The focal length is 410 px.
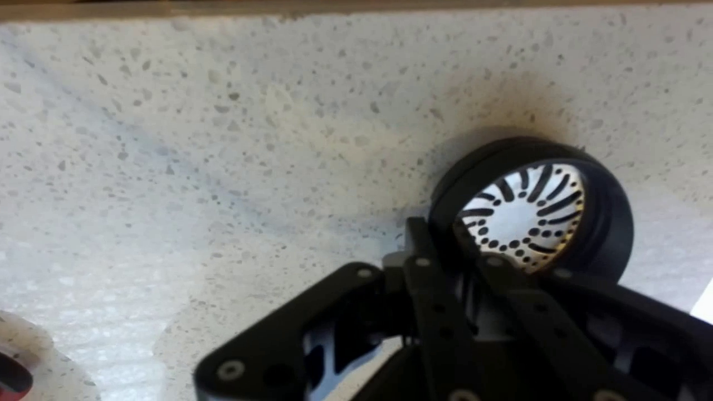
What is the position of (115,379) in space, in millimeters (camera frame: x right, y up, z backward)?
(-131, -95, -218)

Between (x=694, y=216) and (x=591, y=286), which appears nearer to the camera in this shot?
(x=591, y=286)

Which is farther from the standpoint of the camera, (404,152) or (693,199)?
(693,199)

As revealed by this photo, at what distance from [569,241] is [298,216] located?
4.98 inches

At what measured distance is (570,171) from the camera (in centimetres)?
17.2

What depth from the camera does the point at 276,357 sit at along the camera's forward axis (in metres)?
0.088

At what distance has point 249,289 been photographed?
0.640ft

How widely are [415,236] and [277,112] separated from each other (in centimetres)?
6.8

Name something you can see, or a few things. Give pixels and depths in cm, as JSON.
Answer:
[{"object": "slotted metal disc", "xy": [513, 220], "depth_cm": 18.3}]

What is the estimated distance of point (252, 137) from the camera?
15.2 centimetres

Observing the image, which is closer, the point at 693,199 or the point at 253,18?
the point at 253,18

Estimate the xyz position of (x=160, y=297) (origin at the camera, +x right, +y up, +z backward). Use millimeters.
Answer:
(-93, -44, -190)

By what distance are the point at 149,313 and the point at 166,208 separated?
64mm

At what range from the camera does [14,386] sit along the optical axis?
18.8 cm

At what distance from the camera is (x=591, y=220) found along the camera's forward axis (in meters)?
0.185

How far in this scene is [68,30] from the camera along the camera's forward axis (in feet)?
0.410

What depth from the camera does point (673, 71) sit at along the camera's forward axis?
0.538 feet

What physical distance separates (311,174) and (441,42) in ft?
0.228
